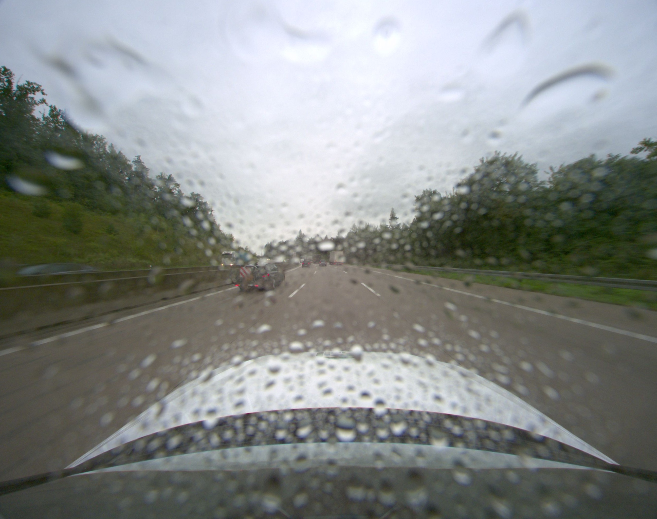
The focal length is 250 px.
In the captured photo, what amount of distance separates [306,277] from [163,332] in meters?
16.1

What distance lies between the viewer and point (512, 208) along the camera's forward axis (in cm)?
1840

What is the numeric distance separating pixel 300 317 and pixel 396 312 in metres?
2.64

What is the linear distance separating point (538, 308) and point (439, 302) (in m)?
2.68

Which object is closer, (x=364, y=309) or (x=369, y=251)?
(x=364, y=309)

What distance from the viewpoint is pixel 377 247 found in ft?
236

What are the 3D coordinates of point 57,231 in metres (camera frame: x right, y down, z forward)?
(-36.59, -3.51, 32.62)

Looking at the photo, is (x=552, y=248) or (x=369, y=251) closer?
(x=552, y=248)

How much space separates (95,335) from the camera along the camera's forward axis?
5.17 metres

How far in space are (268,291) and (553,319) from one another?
9352mm

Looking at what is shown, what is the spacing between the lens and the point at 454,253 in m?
31.5

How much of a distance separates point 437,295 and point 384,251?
51.8m

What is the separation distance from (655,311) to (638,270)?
653 cm

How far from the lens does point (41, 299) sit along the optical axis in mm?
5920

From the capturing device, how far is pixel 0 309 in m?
5.17

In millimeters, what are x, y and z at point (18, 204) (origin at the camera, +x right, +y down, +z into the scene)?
(-42660, -7220, 33330)

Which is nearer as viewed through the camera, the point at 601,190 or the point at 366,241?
the point at 601,190

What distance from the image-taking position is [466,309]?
7.04 meters

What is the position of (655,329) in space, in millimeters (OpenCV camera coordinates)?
(6529, 1429, 4977)

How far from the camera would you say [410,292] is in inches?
438

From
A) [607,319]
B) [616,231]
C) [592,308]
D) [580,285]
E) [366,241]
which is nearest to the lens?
[607,319]

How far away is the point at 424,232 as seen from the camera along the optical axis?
32327 millimetres

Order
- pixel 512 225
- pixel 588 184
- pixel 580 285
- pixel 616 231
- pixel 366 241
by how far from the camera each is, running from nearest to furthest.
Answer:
pixel 580 285
pixel 616 231
pixel 588 184
pixel 512 225
pixel 366 241
